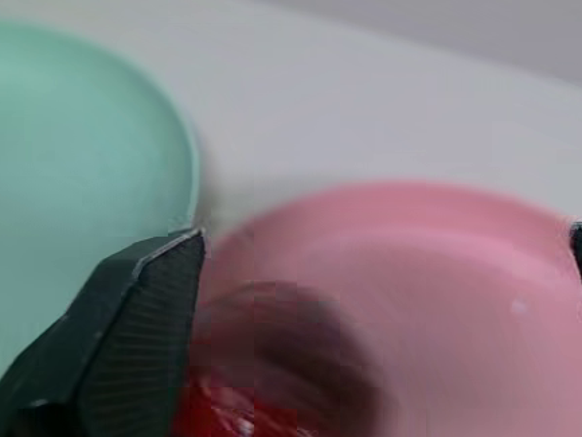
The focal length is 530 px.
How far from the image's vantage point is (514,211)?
8.20 inches

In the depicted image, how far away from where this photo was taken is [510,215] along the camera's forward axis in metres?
0.21

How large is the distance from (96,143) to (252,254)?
0.09 metres

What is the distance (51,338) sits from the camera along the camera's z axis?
66 mm

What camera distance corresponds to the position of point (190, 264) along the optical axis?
0.10 m

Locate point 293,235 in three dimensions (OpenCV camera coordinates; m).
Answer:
(0.001, 0.006, 0.190)

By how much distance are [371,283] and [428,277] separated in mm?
22

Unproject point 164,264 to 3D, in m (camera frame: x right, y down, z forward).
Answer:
(-0.019, 0.007, 0.084)

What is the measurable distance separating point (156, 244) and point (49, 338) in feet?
0.09

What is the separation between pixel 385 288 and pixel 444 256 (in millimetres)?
31

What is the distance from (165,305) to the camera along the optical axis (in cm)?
8.3

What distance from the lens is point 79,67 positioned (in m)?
0.24

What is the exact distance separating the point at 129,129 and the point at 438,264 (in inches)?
5.25

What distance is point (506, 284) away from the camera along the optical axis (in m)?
0.19

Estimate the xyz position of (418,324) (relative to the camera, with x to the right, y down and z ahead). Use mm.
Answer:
(43, 36, 177)

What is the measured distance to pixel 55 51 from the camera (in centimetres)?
23.9

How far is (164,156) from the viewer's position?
20.4cm

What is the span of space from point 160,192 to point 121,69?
0.236ft
